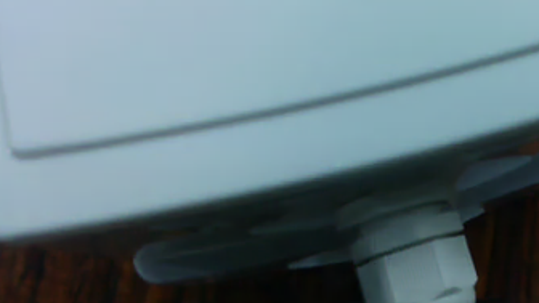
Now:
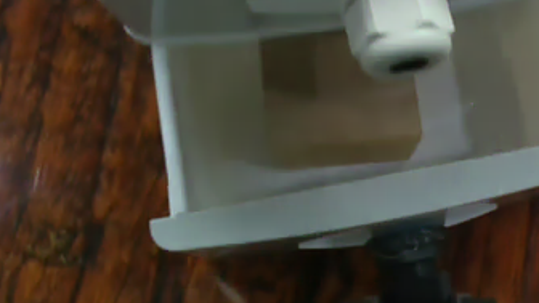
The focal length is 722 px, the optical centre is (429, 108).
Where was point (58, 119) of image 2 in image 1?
[55, 300]
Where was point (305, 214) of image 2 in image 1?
out of view
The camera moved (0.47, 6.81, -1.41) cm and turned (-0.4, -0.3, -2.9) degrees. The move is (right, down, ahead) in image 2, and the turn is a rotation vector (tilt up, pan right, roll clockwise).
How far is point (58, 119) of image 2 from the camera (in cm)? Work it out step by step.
Match in image 1: (55, 300)
Lens distortion: small
Corrected for the turn = (55, 300) rotated by (0.4, 0.3, 2.9) degrees = (51, 275)
Disparity in y = 275 − 119 = 156 px
Pixels from centre = 275 − 108 = 167 px
Depth = (focal length × move down − pixels from centre × move ahead) ÷ disparity = (722 × 6.81 − 167 × (-1.41)) ÷ 156 = (4916.82 − (-235.47)) ÷ 156 = 5152.29 ÷ 156 = 33.0 cm
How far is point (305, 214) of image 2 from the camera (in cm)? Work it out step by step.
Match in image 1: out of view, so can't triangulate
Depth by eye ≈ 18.9 cm
